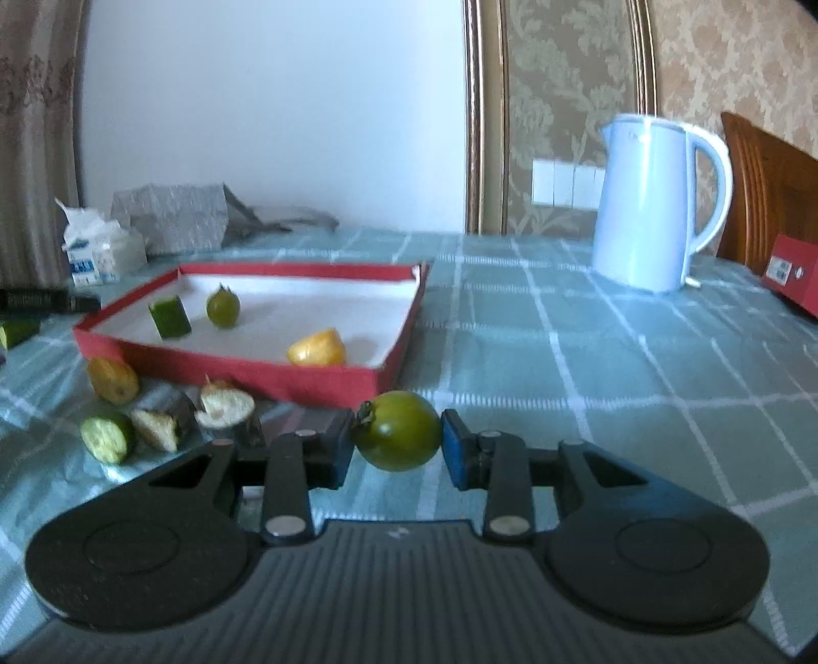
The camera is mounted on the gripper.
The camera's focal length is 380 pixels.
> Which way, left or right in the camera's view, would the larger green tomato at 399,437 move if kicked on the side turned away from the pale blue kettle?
right
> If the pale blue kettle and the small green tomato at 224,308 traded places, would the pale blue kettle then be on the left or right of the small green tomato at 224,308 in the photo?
left
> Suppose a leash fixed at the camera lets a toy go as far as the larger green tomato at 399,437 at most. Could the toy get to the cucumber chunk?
no
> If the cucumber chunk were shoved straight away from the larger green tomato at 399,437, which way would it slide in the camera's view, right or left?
left
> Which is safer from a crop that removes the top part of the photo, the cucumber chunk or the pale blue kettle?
the cucumber chunk
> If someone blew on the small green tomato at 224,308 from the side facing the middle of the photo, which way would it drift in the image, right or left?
left
